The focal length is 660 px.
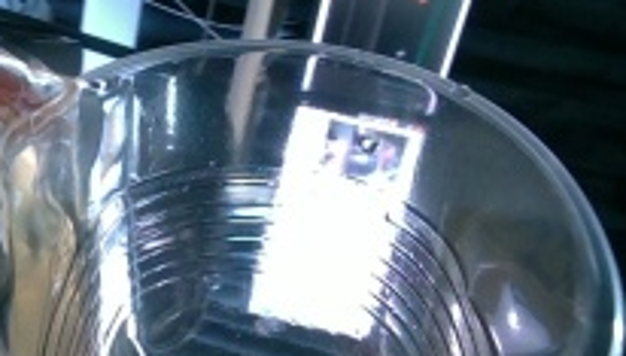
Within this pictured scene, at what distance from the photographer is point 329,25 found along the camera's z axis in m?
1.817

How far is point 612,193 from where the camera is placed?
2.336m

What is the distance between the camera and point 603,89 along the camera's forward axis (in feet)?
7.292

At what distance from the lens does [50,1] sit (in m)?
2.002

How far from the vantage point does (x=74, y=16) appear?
2000 millimetres

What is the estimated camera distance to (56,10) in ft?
6.559

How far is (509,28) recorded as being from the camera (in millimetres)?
2130
